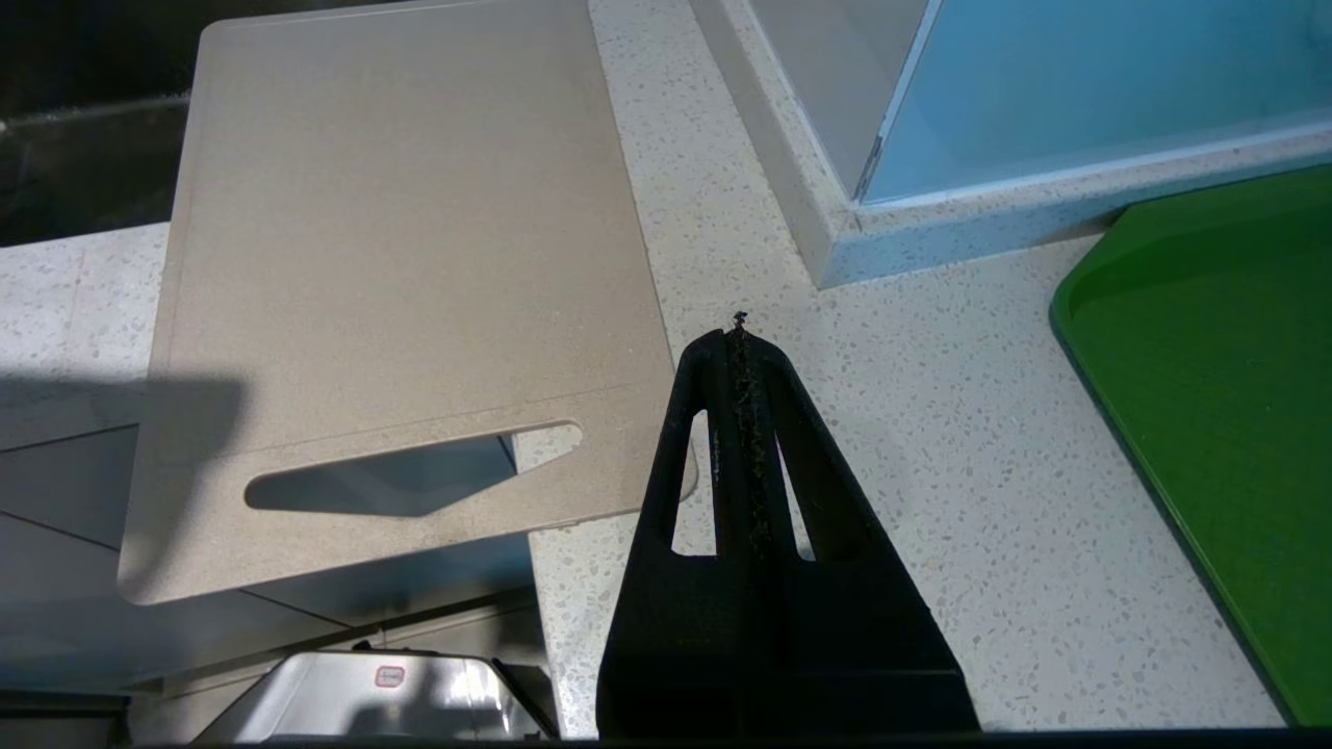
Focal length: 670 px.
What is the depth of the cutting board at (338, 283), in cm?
32.5
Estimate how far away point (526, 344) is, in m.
0.318
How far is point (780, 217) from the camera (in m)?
0.372
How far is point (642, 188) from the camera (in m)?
0.375
